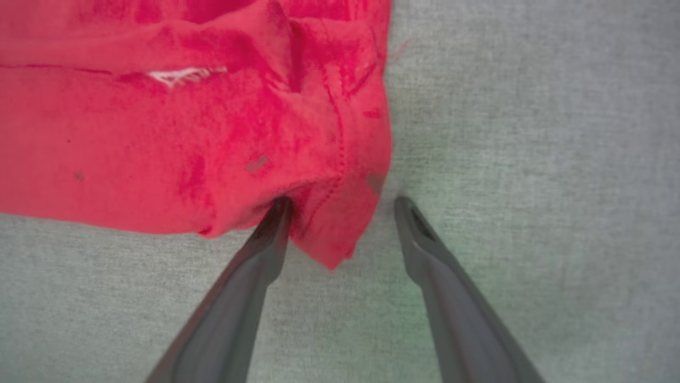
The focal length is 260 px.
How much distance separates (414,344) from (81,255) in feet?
0.494

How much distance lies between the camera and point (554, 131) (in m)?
0.094

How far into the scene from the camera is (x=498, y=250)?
0.330 feet

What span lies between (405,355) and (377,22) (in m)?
0.131

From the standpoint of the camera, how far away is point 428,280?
2.99 inches

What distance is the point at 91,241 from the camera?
0.358 ft

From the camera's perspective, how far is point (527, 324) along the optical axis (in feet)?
0.345

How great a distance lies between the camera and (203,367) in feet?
0.174

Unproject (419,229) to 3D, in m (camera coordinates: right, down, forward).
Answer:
(0.027, 0.013, 0.086)

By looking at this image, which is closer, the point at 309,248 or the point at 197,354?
the point at 197,354

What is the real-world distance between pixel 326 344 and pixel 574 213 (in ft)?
0.370

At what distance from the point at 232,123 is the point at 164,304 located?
0.086 meters

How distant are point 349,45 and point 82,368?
0.200 metres

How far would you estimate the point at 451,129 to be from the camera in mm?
95

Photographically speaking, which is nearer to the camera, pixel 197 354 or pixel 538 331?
pixel 197 354

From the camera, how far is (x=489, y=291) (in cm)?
10.3

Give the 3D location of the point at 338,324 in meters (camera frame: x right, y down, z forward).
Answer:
(0.000, 0.056, 0.109)

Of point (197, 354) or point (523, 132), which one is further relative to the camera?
point (523, 132)

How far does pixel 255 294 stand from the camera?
0.071m

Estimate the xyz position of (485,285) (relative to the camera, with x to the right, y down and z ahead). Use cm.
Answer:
(5.9, 3.8, 10.3)

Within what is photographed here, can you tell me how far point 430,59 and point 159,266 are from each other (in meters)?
0.135
